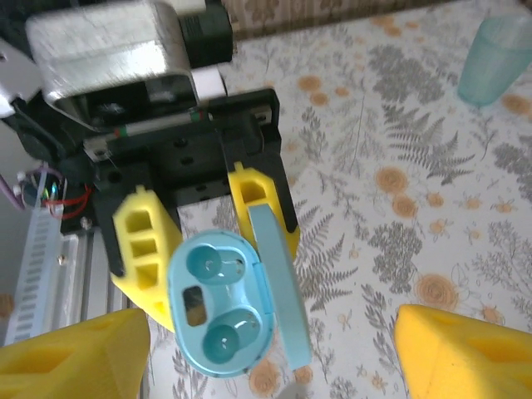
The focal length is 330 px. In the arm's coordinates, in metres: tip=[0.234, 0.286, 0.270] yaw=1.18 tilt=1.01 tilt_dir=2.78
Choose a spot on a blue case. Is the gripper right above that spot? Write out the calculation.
Blue case: pixel (248, 288)
Going straight down, the gripper lands at: (273, 326)
Gap right in the image ≈ -0.012 m
Gap up in the image ≈ 0.020 m
Image right, in the arm's axes = (cos(yaw), sin(yaw)) = (cos(1.18), sin(1.18)) = (0.381, 0.925)
Image up, in the arm's axes = (-sin(yaw), cos(yaw)) = (-0.925, 0.381)
Move = gap right · image right + gap up · image up = -0.012 · (0.381, 0.925) + 0.020 · (-0.925, 0.381) = (-0.023, -0.003) m
Goal = tip + move = (0.234, 0.286) + (-0.023, -0.003) = (0.211, 0.283) m
Length of the move = √((-0.023)² + (-0.003)²) = 0.023 m
Lined up (within 0.02 m)? 0.023 ≥ 0.02, so no
